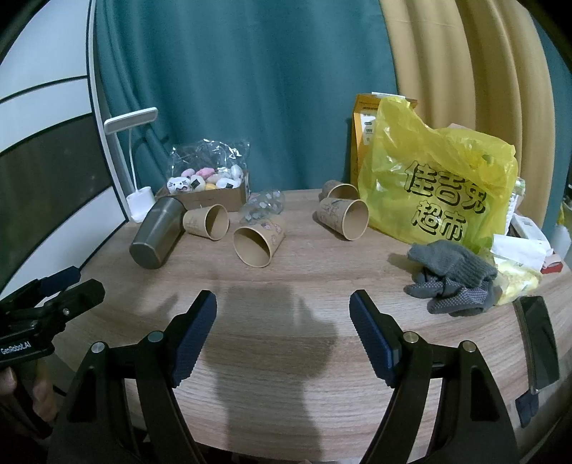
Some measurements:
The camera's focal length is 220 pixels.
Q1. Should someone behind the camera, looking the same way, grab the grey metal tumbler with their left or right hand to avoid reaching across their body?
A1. left

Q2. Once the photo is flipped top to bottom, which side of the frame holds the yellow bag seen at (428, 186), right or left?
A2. right

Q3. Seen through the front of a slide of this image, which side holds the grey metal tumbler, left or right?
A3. left

